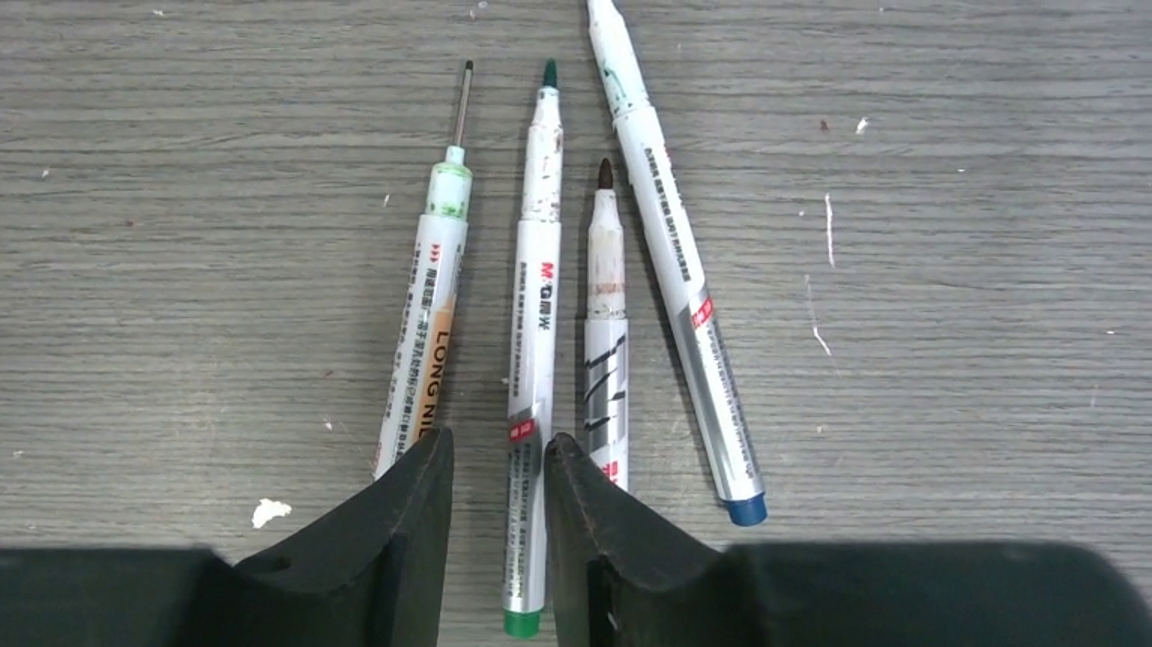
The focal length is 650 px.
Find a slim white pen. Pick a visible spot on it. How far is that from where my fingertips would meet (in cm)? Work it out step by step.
Where the fingertips would meet: pixel (494, 447), depth ≈ 14.9 cm
Slim white pen: pixel (530, 398), depth ≈ 15.1 cm
Forward = object depth − fingertip depth = 15.1 − 14.9 = 0.2 cm
Right of the fingertips ≈ 0.8 cm
Down from the fingertips ≈ -1.1 cm
Total distance = √(forward² + right² + down²) = √(0.2² + 0.8² + (-1.1)²) = 1.4 cm
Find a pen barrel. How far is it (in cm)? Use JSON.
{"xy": [606, 398], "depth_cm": 14.9}
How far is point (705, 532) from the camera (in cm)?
16.3
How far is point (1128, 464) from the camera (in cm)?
16.2
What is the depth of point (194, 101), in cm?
14.8
